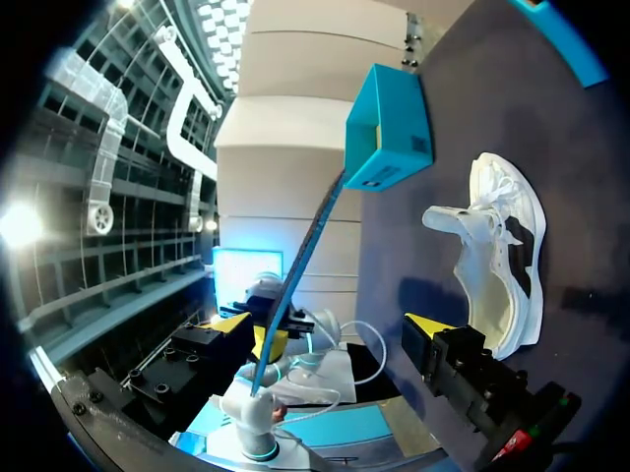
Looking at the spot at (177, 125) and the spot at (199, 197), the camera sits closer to the spot at (177, 125).
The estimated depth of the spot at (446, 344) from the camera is six centimetres.
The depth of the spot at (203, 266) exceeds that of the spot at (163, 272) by one hundred fifty-six centimetres.
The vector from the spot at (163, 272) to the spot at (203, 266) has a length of one hundred seventy centimetres.
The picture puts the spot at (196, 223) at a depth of six hundred sixteen centimetres.
